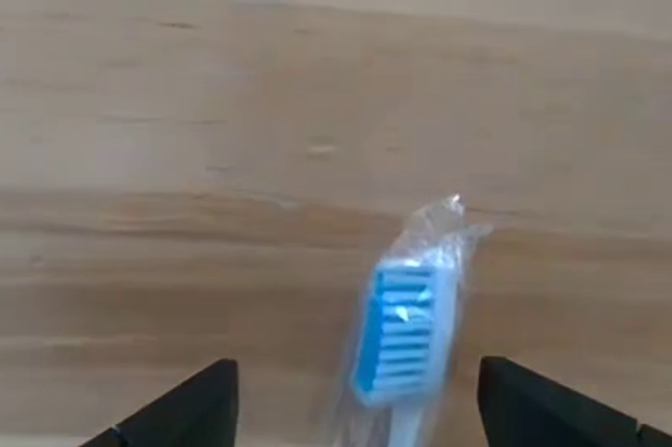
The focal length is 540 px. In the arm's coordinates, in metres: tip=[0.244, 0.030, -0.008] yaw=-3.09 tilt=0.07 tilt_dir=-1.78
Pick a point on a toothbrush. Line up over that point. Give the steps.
Toothbrush: at (408, 324)
Going straight down, the gripper lands at: (369, 375)
Offset right in the image ≈ 0.008 m
Offset up in the image ≈ 0.011 m
Image right, in the arm's axes = (cos(yaw), sin(yaw)) = (cos(-3.09), sin(-3.09)) = (-0.999, -0.052)
Image up, in the arm's axes = (-sin(yaw), cos(yaw)) = (0.052, -0.999)
Move = offset right · image right + offset up · image up = 0.008 · (-0.999, -0.052) + 0.011 · (0.052, -0.999) = (-0.007, -0.011) m
Target = tip + move = (0.244, 0.030) + (-0.007, -0.011) = (0.237, 0.019) m
Length of the move = √((-0.007)² + (-0.011)²) = 0.013 m
Lined up before the move (within 0.02 m)? 0.013 < 0.02, so yes
